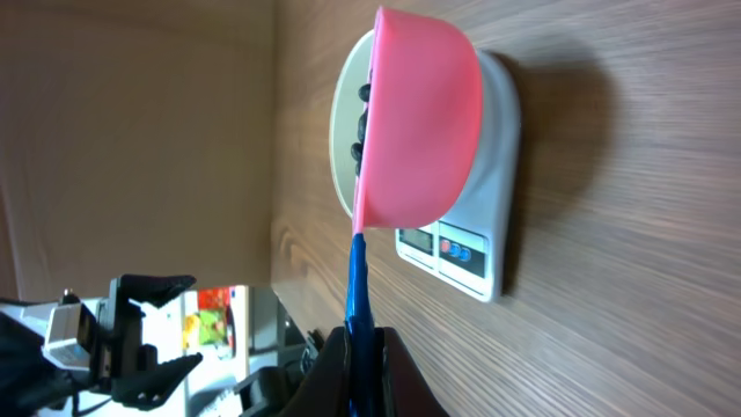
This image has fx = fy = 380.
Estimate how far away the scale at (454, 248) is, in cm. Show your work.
Actual size ≈ 17.7 cm
Edges: (440, 278), (518, 107)
Size in pixels = √((518 - 440)² + (278 - 107)²) = 188 px
Depth = focal length × actual size / size in pixels = 380 × 17.7 / 188 = 35.8 cm
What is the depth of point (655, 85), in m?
0.220
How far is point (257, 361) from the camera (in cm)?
254.5
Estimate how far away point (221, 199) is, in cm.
101.3
